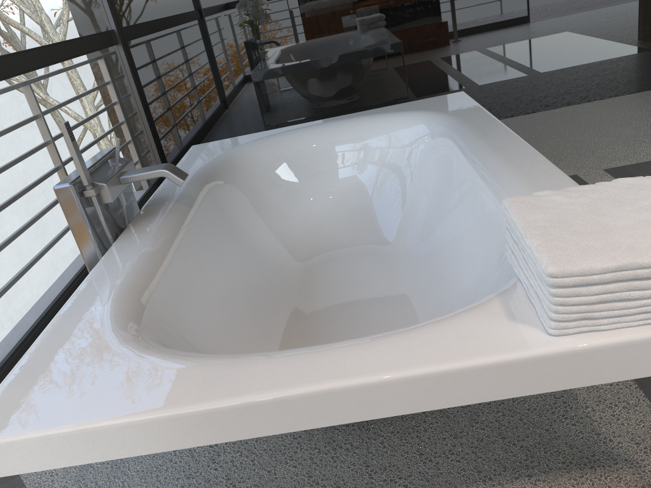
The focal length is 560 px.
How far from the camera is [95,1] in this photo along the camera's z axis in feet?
21.5

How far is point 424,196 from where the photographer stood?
2.32 metres

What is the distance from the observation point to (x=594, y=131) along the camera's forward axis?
3271mm

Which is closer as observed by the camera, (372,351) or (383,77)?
(372,351)

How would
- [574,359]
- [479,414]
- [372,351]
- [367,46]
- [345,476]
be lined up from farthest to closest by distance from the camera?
1. [367,46]
2. [479,414]
3. [345,476]
4. [372,351]
5. [574,359]

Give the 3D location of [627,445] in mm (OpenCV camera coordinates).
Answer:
(697, 479, 1300)

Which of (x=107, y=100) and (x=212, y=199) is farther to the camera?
(x=107, y=100)

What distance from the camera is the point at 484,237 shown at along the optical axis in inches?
63.5

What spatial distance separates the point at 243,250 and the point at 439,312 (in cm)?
82

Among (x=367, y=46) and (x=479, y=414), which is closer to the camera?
(x=479, y=414)

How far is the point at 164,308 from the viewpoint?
1.49 metres

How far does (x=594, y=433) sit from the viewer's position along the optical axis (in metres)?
1.35

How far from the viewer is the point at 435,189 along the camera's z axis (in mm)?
2239

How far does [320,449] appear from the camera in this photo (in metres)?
1.48

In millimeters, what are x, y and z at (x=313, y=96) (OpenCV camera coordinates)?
(-79, -960, 3806)

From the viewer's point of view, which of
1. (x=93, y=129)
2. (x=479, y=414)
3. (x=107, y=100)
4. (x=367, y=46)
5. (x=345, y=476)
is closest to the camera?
(x=345, y=476)

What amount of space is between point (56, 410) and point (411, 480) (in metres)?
0.80

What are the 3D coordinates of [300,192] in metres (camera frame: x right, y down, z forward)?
(-0.11, -0.21, 2.57)

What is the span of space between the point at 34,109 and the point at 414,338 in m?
4.89

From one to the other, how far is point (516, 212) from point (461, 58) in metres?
2.92

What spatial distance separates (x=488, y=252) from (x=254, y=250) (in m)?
1.02

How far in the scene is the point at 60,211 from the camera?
359cm

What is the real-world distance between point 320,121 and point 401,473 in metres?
1.72
